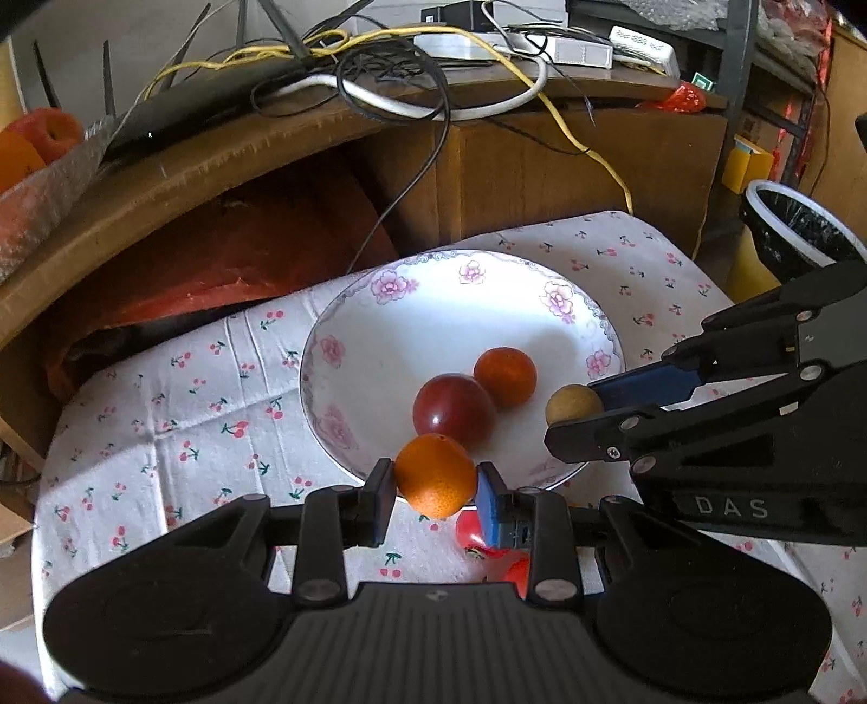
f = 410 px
Q1. Am I right that the small orange fruit near (434, 473) is wider than 0.07 metres?
A1. nope

Q2. Tell me which of the red tomato near (467, 529) and the cloth near (194, 424) sits nearer to the lens.
A2. the red tomato

Q3. Depth of the bowl near (422, 316) from the viewer in m?
A3. 0.270 metres

Q4. I need the actual distance from the red tomato near (467, 529) to the cloth near (194, 424), not the on-screen one. Report lengths in m.
A4. 0.187 metres

